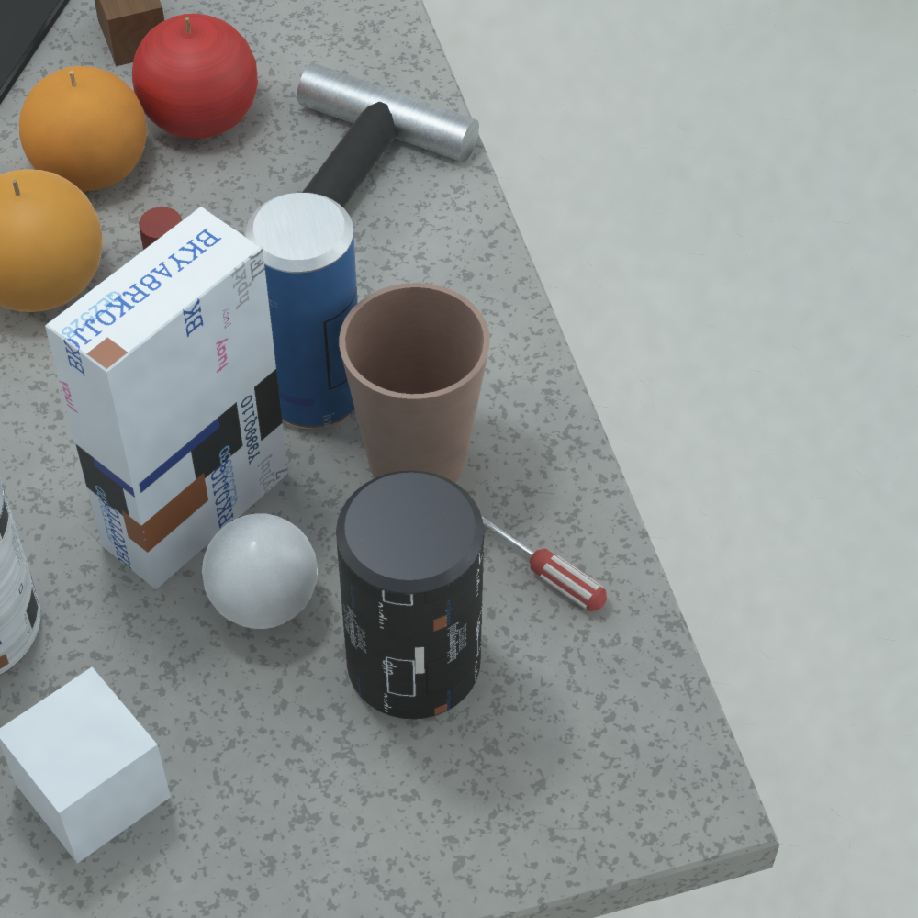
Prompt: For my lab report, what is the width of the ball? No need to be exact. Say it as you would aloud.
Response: fifty-five millimetres

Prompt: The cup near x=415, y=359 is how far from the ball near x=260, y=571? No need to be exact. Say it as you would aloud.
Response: one hundred fifty-two millimetres

